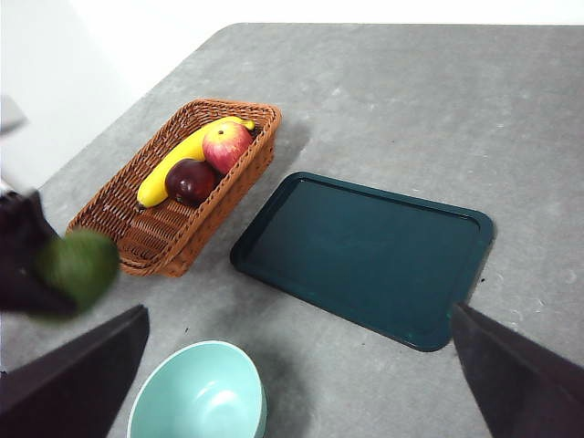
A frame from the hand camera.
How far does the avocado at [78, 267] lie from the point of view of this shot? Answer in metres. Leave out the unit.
0.28
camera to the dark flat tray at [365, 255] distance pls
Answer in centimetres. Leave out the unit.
45
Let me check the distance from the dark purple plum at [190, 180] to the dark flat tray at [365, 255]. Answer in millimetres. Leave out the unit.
243
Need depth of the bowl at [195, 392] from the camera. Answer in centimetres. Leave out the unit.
39
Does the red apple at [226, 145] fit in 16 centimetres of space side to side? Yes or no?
yes
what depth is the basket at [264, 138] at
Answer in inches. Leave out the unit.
21
